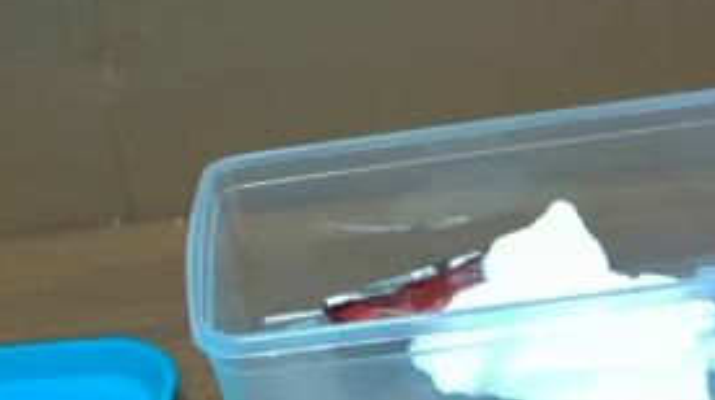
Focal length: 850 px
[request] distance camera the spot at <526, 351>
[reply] 308 mm.
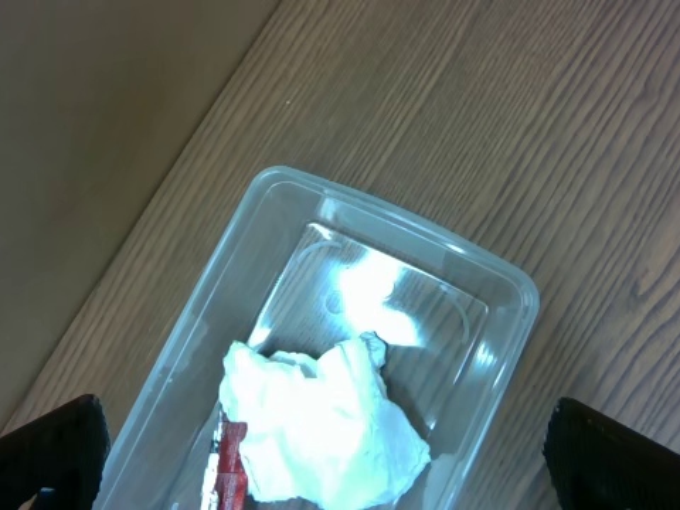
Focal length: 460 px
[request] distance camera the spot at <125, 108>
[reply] 347 mm.
